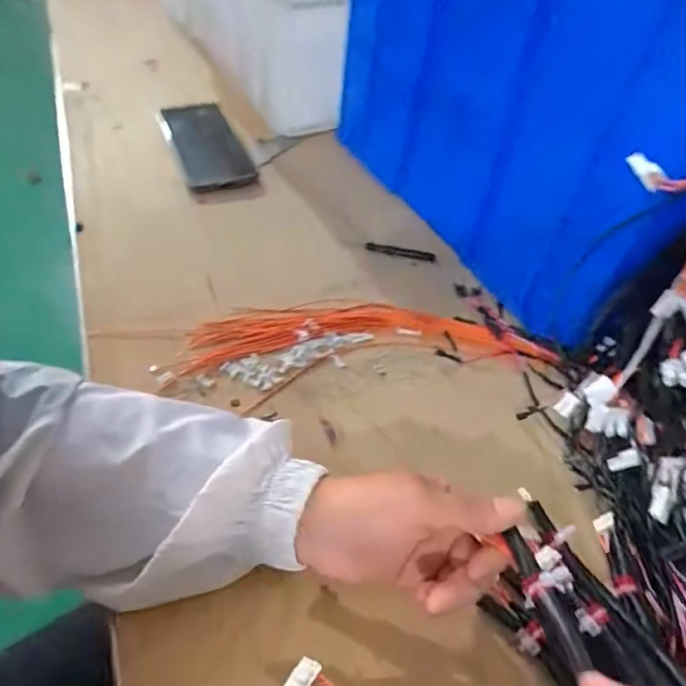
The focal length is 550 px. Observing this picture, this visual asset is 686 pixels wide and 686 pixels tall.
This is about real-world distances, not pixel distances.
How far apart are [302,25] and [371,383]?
1.452 feet

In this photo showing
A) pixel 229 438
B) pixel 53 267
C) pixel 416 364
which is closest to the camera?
pixel 229 438

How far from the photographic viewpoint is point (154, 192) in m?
0.598

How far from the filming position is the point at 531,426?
422 millimetres

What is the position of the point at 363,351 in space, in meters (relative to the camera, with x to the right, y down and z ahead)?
(0.017, 0.007, 0.462)

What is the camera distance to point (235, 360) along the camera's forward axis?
1.421 ft

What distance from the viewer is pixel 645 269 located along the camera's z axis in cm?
40.4

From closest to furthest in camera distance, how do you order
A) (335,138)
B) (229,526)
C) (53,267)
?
1. (229,526)
2. (335,138)
3. (53,267)

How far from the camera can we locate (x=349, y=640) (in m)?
0.319

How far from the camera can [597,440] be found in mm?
418

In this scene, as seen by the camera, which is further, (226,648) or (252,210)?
(252,210)

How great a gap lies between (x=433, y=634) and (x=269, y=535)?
0.116 meters

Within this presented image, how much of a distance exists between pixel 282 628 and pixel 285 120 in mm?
929

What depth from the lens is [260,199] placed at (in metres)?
0.565

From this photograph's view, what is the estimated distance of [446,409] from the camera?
42.8cm

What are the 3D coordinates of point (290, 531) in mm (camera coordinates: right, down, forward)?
(-29, 103, 299)

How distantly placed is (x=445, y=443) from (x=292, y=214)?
287mm

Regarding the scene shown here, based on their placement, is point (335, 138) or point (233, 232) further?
point (335, 138)

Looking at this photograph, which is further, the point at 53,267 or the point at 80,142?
the point at 53,267

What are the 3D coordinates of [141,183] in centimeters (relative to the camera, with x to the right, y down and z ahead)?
(-22.6, -17.9, 61.5)

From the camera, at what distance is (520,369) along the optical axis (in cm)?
45.6

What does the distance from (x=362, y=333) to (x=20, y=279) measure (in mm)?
1534

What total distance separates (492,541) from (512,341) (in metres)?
0.218
